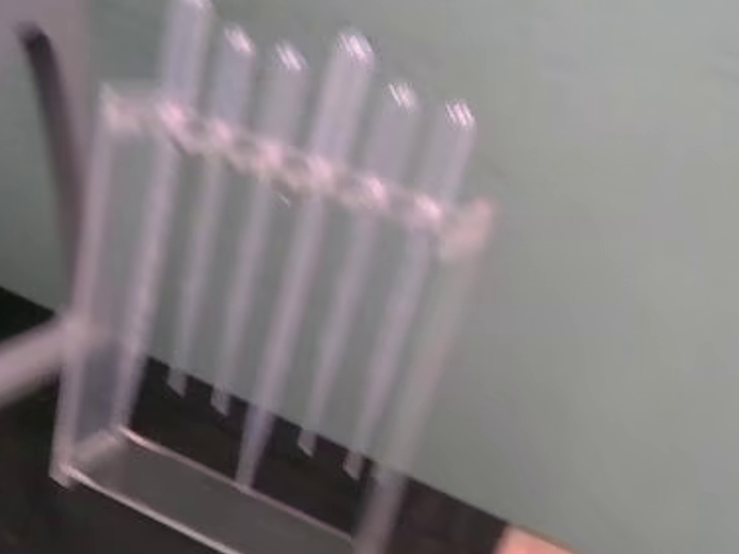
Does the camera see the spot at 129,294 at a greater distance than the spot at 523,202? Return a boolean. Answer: false
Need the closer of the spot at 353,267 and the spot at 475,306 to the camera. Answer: spot at 353,267
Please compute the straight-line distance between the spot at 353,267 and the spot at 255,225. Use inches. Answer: 1.8
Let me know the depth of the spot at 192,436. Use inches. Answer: 17.0
